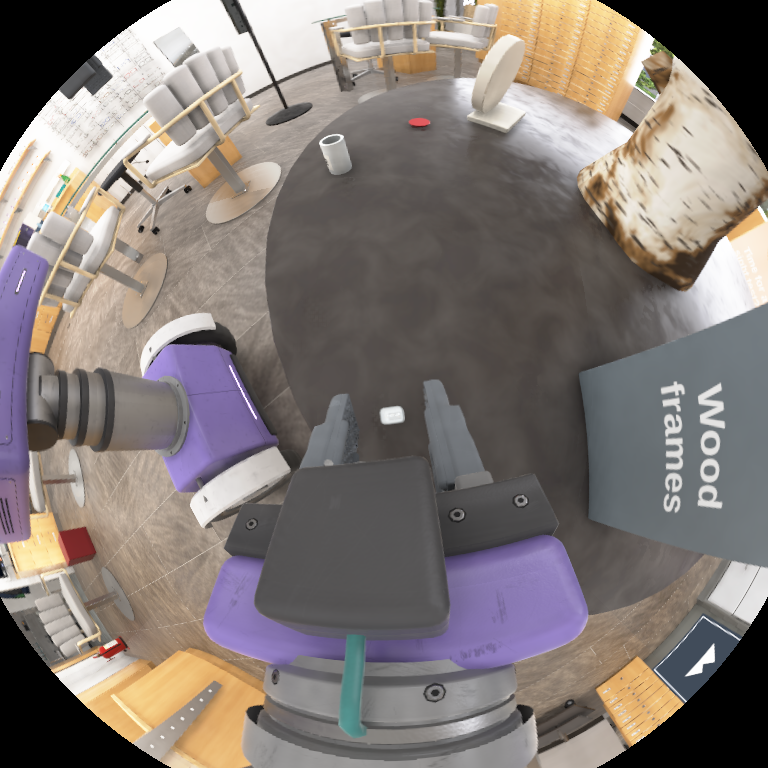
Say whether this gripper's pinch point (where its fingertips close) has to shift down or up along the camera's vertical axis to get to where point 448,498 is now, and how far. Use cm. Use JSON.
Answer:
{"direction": "down", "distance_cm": 1.8}

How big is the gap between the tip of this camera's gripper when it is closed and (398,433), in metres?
0.058

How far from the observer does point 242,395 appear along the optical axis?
2.142ft

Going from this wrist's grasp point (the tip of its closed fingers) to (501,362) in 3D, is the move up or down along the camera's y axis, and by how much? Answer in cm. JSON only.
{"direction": "up", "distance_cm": 3.2}

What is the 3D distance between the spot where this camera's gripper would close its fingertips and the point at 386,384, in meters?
0.060

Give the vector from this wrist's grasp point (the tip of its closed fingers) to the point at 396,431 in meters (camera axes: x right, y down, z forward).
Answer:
(0.007, 0.024, 0.052)

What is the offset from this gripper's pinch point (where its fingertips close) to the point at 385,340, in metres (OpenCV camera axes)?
(-0.002, -0.051, 0.064)

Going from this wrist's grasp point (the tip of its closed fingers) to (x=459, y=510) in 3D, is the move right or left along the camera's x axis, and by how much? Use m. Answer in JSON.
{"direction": "right", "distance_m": 0.016}

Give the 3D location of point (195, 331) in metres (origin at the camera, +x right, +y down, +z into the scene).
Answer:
(-0.540, -0.151, 0.615)

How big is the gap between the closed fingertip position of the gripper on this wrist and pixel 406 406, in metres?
0.056

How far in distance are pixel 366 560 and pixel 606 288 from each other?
12.71 inches

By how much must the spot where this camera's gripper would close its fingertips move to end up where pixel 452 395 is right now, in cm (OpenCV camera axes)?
(5.2, -0.4, 5.1)

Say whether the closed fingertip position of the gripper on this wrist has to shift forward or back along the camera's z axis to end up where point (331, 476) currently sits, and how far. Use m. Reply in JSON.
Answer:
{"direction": "back", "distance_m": 0.105}

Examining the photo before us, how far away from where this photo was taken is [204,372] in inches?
22.80

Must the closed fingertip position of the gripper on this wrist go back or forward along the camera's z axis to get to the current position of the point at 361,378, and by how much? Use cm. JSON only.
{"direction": "forward", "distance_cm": 6.2}

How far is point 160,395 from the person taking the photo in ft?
1.373

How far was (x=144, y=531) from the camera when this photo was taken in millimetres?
852

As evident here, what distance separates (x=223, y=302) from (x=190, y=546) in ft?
3.626

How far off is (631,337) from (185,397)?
76.6 cm

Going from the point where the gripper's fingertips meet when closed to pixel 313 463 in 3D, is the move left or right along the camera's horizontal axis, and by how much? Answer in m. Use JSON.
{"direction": "left", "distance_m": 0.032}
